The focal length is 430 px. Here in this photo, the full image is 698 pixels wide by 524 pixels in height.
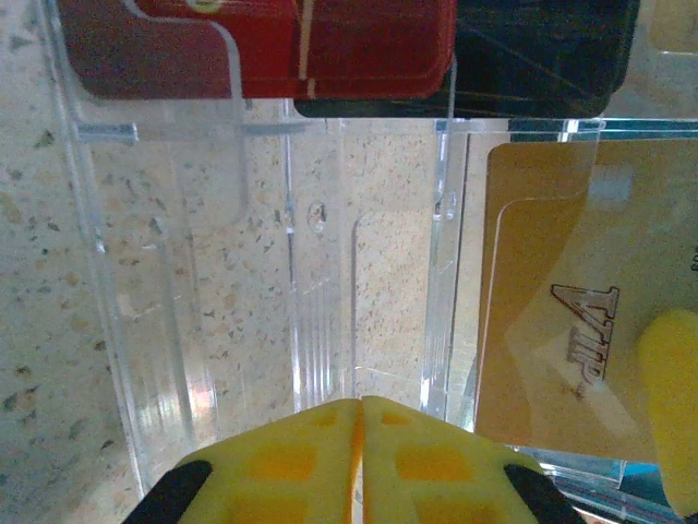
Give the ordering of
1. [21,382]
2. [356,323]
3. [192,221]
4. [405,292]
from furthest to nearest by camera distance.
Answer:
[405,292], [356,323], [192,221], [21,382]

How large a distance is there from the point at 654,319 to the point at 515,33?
0.077m

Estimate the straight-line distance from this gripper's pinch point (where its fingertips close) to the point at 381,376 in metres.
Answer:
0.121

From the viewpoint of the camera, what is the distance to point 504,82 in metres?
0.067

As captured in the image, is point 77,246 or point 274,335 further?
point 274,335

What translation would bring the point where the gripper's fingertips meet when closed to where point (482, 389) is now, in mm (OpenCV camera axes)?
(37, 2, 27)

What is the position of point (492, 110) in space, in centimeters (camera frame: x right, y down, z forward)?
(2.3, -2.4, 6.9)

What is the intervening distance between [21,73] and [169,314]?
0.049 meters

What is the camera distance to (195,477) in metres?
0.059

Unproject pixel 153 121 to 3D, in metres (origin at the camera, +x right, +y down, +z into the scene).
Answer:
(-0.037, -0.026, 0.080)

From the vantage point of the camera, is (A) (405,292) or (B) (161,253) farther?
(A) (405,292)

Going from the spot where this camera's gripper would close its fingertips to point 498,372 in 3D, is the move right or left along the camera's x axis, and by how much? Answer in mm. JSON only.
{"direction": "right", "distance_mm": 40}

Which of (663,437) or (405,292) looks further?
(405,292)

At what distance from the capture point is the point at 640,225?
9.4 centimetres

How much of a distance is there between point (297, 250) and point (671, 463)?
0.342ft

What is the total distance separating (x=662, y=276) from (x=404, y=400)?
0.179m

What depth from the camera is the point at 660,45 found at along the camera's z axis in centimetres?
9.7

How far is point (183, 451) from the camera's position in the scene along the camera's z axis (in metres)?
0.100

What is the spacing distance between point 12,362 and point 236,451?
3.7cm

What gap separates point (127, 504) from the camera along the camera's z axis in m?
0.088

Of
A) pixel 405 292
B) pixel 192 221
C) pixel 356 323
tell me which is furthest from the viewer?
pixel 405 292

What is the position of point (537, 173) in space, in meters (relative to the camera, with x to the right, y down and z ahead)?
(0.043, -0.020, 0.097)

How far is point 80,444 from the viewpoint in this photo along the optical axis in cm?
7.7

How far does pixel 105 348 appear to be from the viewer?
7.8 cm

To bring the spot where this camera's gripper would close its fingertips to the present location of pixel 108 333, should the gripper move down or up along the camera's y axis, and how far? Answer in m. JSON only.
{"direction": "up", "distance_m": 0.021}

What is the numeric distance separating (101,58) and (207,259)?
46 millimetres

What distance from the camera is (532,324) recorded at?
109 millimetres
